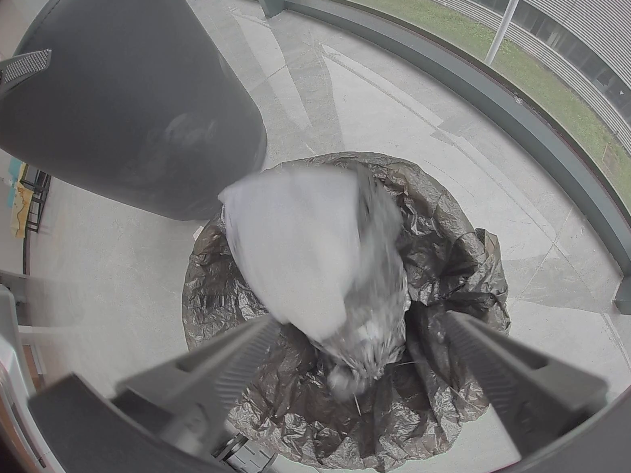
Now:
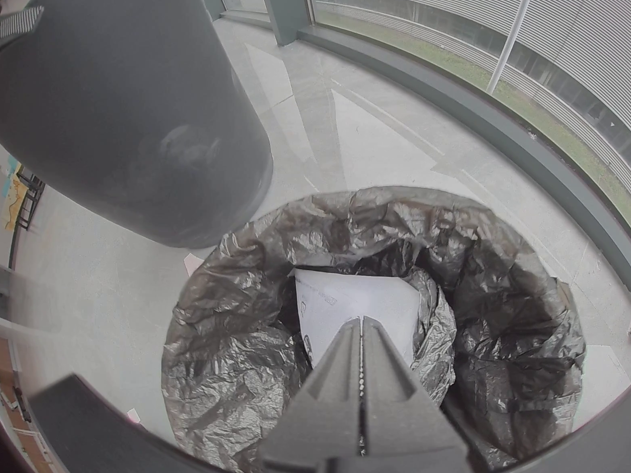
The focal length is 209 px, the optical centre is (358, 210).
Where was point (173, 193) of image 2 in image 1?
[179, 172]
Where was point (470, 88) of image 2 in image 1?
[459, 53]
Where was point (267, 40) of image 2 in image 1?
[255, 11]
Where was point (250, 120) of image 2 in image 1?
[242, 99]
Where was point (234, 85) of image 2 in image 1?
[223, 70]
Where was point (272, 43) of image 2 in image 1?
[261, 14]
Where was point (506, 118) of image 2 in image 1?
[494, 82]
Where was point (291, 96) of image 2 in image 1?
[281, 68]
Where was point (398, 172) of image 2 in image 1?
[383, 138]
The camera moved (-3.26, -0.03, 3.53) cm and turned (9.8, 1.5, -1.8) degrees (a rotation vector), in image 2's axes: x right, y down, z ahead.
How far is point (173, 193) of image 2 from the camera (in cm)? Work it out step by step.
Match in image 1: (179, 172)
Lens distortion: too large to triangulate
Estimated depth ≈ 20.6 cm
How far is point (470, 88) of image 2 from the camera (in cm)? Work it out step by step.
Match in image 1: (459, 53)
Lens distortion: too large to triangulate
Estimated depth ≈ 43.4 cm
